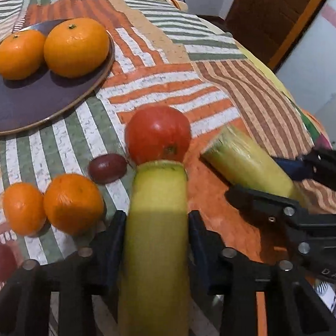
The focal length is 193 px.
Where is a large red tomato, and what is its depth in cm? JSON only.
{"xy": [158, 134], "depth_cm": 11.1}
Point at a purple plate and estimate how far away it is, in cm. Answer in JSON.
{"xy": [1, 109], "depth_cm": 13.8}
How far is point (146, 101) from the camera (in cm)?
16.6
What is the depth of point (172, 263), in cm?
8.4
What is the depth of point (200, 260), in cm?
7.8
